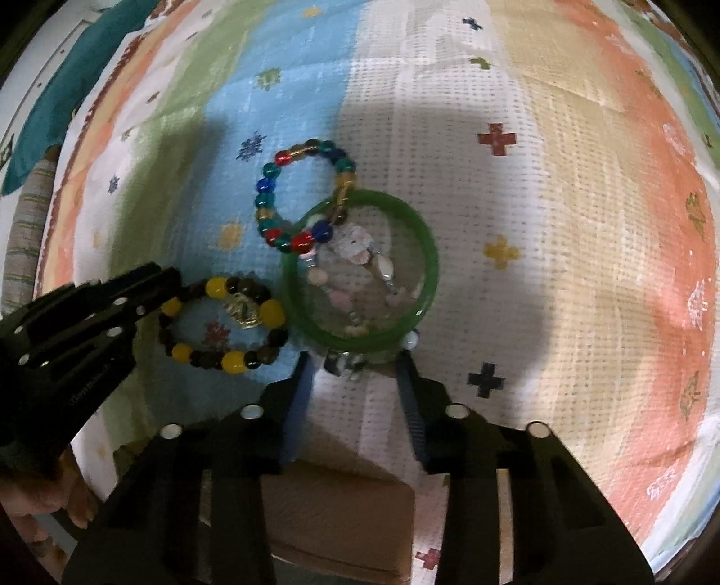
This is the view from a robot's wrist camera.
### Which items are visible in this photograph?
Beaded bracelets, a green bangle, a striped cloth, black gripper parts, a brown object and part of a hand are visible.

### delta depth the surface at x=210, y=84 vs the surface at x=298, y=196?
28 mm behind.

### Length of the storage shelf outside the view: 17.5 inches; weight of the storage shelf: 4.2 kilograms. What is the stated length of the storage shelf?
17.5 inches

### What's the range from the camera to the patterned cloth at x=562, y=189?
103 mm from the camera.

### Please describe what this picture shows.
Several beaded bracelets and a green bangle lie on a striped, patterned cloth, with black gripper parts visible at the left and bottom of the view.

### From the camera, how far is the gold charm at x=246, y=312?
Estimated at 134 mm.

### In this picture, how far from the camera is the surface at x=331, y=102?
The camera is 133 mm from the surface at x=331, y=102.

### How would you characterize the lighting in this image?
The lighting is uneven, with a soft shadow falling across the middle of the scene.

